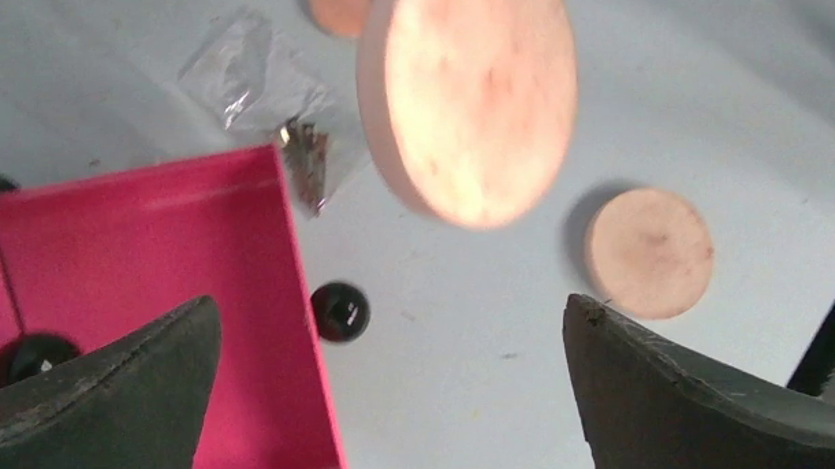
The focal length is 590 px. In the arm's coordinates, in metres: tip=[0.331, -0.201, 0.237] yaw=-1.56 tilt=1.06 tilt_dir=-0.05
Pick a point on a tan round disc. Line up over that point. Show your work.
Tan round disc: at (648, 249)
Where the gripper would land: (365, 324)
Error right in the image ≈ 0.193 m
Error up in the image ≈ 0.050 m
Image right, in the arm's axes = (cos(yaw), sin(yaw)) = (cos(-1.56), sin(-1.56)) = (0.011, -1.000)
Image up, in the arm's axes = (-sin(yaw), cos(yaw)) = (1.000, 0.011)
Move = error right · image right + error up · image up = 0.193 · (0.011, -1.000) + 0.050 · (1.000, 0.011) = (0.052, -0.192) m
Target = tip + move = (0.331, -0.201) + (0.052, -0.192) = (0.383, -0.393) m
Distance to move = √(0.052² + (-0.192)²) = 0.199 m
Lined up to begin with (within 0.02 m)? 0.199 ≥ 0.02, so no
